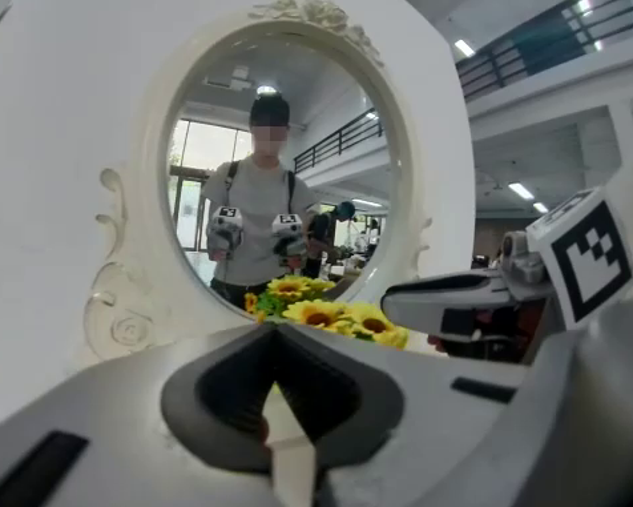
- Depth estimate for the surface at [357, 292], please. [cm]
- 40.5 centimetres
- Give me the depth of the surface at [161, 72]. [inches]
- 6.3 inches
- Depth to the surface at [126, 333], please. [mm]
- 197 millimetres
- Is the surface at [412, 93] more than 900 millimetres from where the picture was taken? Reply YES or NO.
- NO
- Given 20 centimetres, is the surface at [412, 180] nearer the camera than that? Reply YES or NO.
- NO
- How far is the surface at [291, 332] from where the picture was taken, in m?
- 0.099 metres
